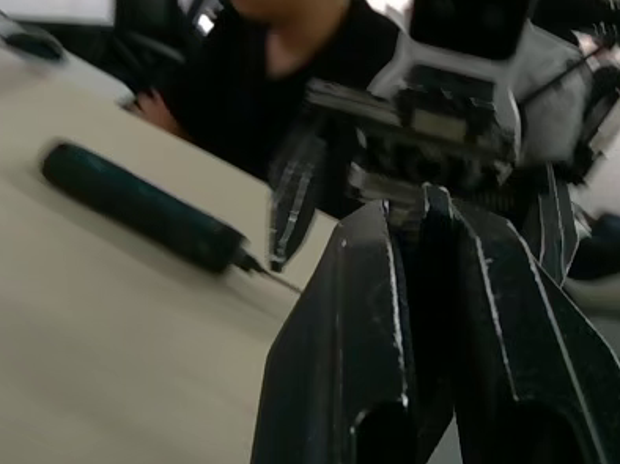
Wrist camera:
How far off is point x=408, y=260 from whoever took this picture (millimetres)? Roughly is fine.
I'd say 79 millimetres.
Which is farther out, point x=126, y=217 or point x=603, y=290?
Point x=126, y=217 is further.
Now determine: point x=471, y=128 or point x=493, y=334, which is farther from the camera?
I'd go with point x=471, y=128.
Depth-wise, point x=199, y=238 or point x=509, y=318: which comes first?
point x=509, y=318
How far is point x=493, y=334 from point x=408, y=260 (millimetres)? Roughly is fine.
About 19 millimetres.
